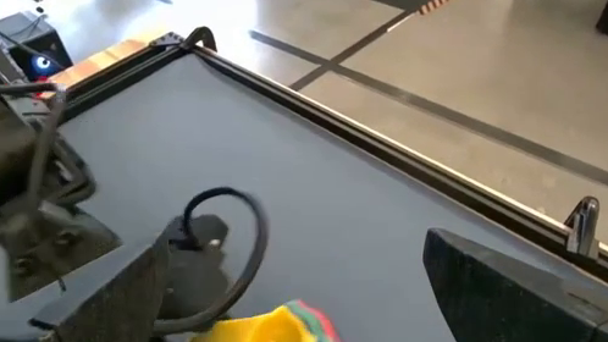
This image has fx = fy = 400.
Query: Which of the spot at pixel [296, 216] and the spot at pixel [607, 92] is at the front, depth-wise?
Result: the spot at pixel [296, 216]
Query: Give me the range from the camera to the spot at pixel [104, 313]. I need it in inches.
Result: 2.7 in
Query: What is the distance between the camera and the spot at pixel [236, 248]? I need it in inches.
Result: 18.4 in
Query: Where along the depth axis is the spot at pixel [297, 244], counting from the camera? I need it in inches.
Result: 18.3 in
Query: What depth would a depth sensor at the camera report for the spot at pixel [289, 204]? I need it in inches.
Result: 20.0 in
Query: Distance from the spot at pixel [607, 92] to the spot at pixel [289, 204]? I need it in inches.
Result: 78.3 in
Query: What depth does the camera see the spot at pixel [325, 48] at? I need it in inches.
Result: 92.1 in
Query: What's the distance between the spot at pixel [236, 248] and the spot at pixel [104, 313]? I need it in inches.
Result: 16.1 in
